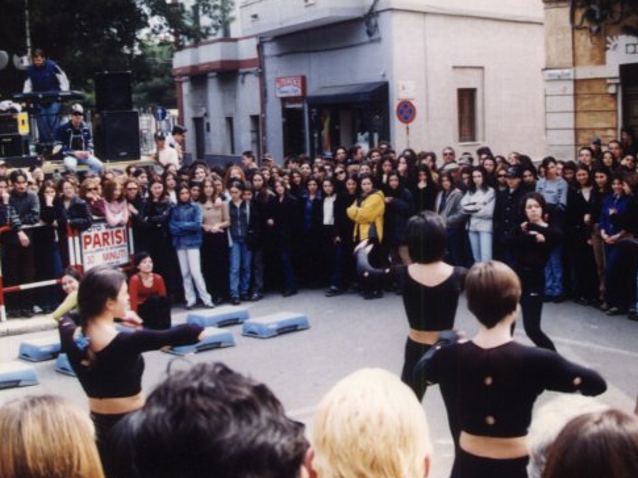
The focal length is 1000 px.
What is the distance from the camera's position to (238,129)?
33978 millimetres

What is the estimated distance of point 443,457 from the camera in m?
7.20

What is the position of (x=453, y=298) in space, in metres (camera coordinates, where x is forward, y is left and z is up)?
(6.19, -0.84, -0.37)

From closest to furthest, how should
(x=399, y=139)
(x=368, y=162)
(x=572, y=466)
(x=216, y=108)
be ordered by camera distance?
(x=572, y=466)
(x=368, y=162)
(x=399, y=139)
(x=216, y=108)

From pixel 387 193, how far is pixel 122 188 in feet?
12.5

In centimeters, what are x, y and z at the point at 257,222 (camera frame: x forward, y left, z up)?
(1433, 89, 24)

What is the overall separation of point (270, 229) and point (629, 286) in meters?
5.10

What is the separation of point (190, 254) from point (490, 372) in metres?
9.57

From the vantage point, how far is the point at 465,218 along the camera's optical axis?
1423cm

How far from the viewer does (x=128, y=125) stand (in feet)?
66.2

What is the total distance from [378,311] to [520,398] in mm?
8586

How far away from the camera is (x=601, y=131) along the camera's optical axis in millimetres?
19550

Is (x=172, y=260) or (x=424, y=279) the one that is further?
(x=172, y=260)

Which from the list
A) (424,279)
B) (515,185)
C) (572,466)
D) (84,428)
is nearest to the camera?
(572,466)

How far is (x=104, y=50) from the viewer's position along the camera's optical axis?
78.1 feet

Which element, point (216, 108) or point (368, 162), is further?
point (216, 108)

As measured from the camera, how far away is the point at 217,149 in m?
36.1

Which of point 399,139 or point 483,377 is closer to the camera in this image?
point 483,377

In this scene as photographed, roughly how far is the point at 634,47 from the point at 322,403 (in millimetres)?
17434

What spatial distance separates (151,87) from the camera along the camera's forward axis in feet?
159

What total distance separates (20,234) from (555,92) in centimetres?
1171

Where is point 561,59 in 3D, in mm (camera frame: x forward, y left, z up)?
(19986, -4889, 3628)

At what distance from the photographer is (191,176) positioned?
14983 mm
